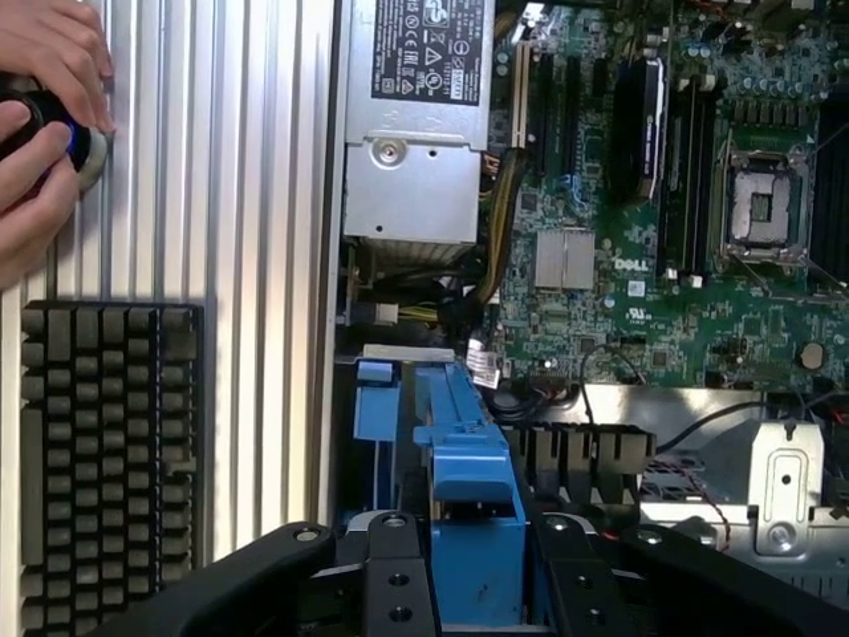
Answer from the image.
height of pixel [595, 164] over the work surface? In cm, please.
It's 1.6 cm up.

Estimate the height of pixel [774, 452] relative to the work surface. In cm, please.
Its height is 9.5 cm.

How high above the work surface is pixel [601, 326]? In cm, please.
Its height is 1.5 cm.

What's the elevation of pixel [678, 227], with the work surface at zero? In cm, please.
It's 3.0 cm up.

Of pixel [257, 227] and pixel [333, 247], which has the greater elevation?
It's pixel [333, 247].

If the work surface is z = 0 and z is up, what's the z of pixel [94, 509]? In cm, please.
It's 2.9 cm up.

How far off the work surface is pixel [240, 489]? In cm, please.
Its height is 0.0 cm.

